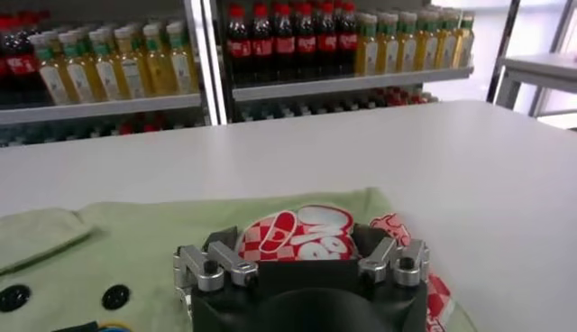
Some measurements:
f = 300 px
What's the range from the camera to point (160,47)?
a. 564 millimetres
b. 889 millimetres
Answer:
b
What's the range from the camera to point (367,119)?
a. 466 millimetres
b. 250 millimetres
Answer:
a
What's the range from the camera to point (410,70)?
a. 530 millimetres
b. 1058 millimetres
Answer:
b
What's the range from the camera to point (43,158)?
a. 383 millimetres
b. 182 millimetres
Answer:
a
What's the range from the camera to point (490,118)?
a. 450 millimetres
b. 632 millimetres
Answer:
a
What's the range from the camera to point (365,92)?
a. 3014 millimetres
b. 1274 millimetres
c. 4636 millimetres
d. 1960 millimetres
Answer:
b
